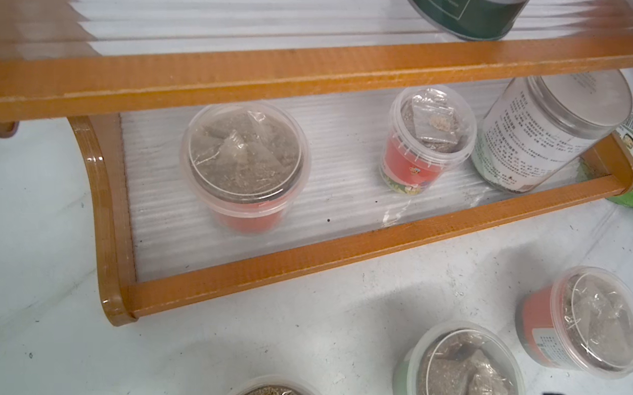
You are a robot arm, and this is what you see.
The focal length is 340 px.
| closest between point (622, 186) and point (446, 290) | point (446, 290) |
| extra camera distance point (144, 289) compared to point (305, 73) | 88 mm |
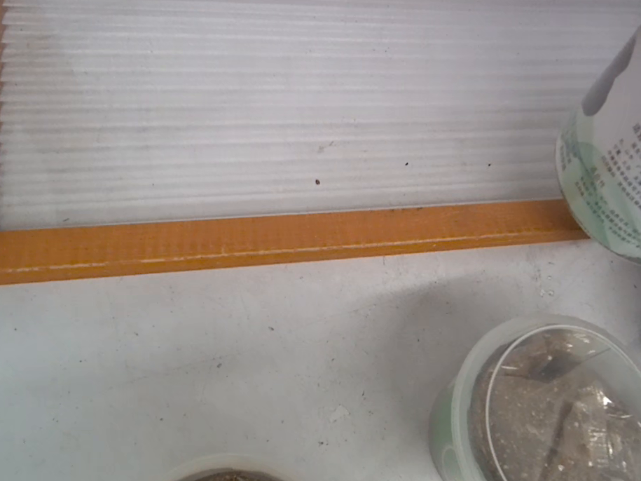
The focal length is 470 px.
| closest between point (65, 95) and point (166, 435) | point (166, 435) |
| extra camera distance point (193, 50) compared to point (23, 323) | 64 mm |
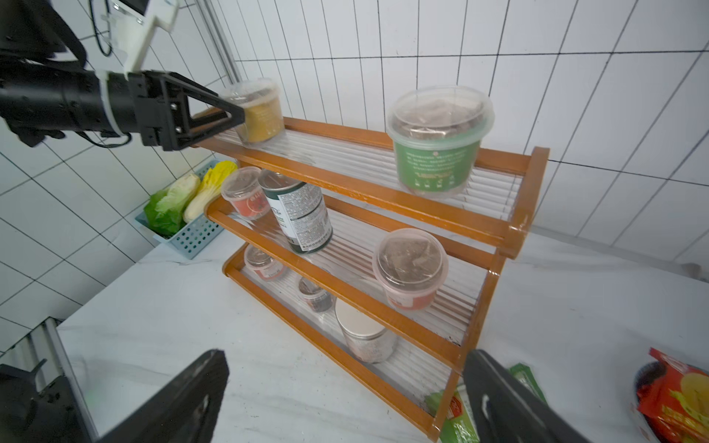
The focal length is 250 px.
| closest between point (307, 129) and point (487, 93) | point (307, 129) |
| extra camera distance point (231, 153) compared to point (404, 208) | 126 mm |
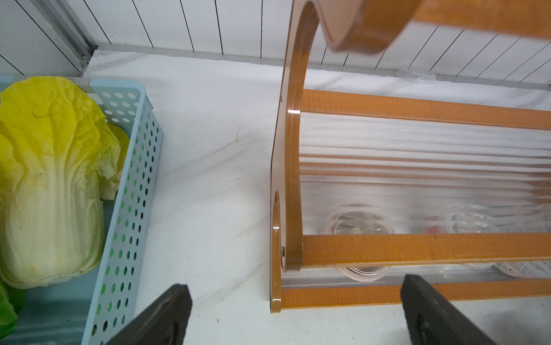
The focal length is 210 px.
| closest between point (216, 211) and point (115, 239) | point (115, 239) |
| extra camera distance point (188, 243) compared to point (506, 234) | 111 mm |
